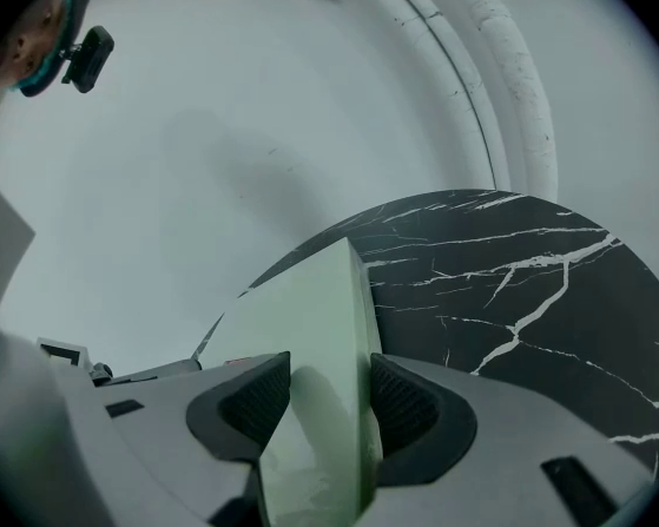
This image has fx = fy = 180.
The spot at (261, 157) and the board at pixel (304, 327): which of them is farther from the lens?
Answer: the spot at (261, 157)
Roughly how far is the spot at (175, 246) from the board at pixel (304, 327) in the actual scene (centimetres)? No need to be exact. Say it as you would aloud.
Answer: fifty-four centimetres
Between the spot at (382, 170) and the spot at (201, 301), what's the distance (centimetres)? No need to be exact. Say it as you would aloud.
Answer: seventy-six centimetres
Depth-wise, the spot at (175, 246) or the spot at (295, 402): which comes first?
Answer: the spot at (295, 402)
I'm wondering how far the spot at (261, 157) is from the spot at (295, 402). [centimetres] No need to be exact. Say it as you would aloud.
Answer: fifty-six centimetres
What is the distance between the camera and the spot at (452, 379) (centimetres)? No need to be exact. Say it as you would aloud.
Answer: six centimetres
